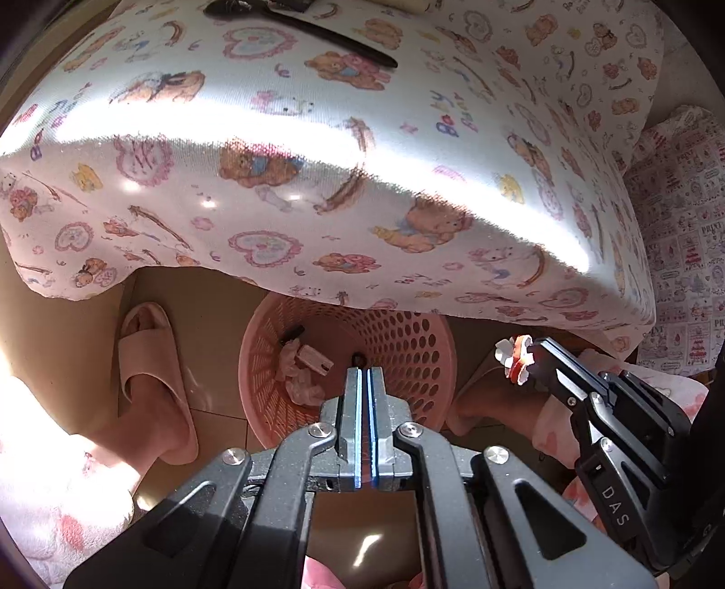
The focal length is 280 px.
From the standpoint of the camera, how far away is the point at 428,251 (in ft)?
0.357

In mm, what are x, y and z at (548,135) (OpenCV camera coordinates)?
(130, -116, 134)

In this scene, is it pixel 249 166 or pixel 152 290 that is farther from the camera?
pixel 152 290

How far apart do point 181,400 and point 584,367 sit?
0.485m

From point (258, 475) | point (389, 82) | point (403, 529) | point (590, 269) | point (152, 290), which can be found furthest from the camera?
point (403, 529)

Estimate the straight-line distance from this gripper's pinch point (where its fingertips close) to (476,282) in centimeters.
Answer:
7.5

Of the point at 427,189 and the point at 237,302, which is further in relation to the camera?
the point at 237,302

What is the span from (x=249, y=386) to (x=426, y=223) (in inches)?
8.80

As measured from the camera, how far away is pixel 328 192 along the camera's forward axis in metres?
0.078

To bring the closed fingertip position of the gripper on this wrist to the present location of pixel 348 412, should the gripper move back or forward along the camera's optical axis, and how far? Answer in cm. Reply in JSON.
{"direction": "back", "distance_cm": 3.9}

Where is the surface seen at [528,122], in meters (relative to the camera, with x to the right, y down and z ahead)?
(0.108, -0.115, 0.126)

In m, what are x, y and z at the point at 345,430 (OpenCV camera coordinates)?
(-0.005, 0.041, 0.082)

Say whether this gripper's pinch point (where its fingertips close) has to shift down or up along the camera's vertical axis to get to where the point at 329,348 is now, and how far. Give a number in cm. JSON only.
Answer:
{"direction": "down", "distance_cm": 4.6}

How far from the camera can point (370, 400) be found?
0.103 metres

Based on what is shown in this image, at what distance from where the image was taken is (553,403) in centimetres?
34.8

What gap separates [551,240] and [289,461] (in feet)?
0.431

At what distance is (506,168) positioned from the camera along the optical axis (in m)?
0.099

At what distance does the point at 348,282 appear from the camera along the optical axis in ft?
0.530

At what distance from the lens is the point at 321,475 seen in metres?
0.065

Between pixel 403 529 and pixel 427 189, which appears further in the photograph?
pixel 403 529

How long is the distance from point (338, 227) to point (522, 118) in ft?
0.473

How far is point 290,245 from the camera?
11.9cm

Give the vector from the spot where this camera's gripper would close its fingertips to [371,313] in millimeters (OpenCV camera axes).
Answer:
(17, -18, 291)

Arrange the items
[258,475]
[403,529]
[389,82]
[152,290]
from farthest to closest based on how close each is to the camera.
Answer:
1. [403,529]
2. [152,290]
3. [389,82]
4. [258,475]

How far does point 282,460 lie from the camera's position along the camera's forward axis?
0.064 metres

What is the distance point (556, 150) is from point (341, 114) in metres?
0.156

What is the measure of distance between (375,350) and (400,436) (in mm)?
401
